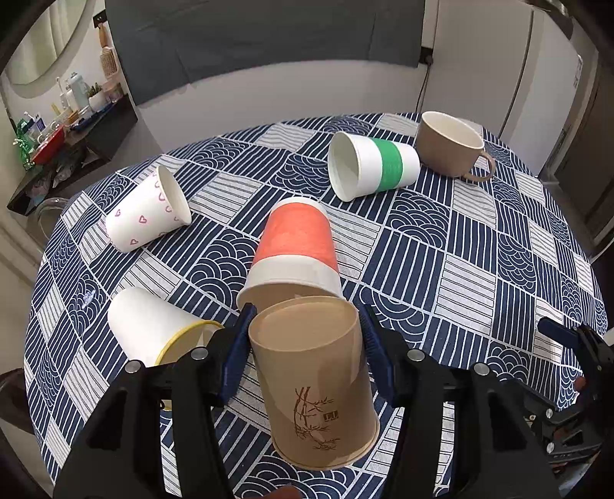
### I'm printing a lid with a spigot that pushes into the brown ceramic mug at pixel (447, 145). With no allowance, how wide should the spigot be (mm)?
88 millimeters

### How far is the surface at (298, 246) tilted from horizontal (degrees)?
18°

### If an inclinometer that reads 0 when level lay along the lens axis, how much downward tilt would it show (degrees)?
57°

